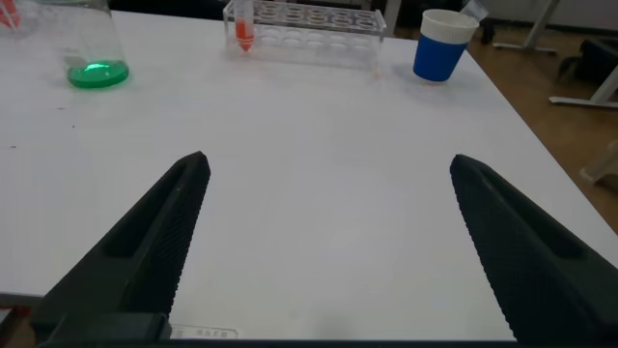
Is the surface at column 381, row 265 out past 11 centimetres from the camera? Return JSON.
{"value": true}

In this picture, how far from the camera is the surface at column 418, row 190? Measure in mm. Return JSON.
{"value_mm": 317}

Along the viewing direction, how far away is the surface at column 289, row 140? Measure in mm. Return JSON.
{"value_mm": 360}

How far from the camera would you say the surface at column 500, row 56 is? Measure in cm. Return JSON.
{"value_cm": 250.2}

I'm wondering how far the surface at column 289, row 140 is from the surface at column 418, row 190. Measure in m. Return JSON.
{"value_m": 0.151}

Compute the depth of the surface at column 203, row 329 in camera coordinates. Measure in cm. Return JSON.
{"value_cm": 20.7}

